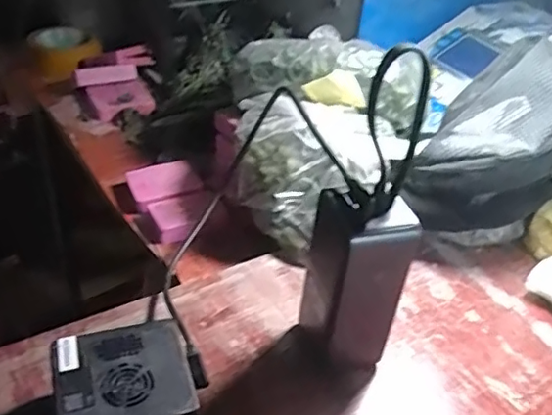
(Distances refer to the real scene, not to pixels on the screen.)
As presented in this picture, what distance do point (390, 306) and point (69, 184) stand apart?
1090mm

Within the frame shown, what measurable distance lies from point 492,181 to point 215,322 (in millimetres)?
267

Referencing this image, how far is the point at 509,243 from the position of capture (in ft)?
1.807

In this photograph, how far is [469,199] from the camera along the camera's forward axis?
0.532 metres

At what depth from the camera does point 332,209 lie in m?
0.366

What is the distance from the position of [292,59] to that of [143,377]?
319 millimetres

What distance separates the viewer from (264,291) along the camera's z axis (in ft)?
1.562

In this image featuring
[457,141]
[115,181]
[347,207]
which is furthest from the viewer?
[115,181]

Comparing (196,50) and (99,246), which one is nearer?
(196,50)

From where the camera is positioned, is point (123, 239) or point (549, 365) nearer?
point (549, 365)

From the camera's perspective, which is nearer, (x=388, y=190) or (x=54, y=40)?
(x=388, y=190)

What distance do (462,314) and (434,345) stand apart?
47 millimetres

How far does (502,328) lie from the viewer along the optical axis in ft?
1.532

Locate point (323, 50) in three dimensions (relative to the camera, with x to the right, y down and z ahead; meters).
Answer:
(0.044, -0.144, 0.540)

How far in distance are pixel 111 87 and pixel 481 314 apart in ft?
1.791

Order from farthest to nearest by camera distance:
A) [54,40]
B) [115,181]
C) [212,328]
[54,40] → [115,181] → [212,328]

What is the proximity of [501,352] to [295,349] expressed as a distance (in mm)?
159

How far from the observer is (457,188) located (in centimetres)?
51.8

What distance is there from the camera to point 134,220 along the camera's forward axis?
57.0 centimetres

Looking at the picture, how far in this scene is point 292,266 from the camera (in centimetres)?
50.7

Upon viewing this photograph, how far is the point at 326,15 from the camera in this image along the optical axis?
739mm

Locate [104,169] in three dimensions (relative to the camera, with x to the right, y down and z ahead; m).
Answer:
(-0.188, -0.041, 0.643)

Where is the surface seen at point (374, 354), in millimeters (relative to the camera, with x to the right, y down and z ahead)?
(70, 104, 415)
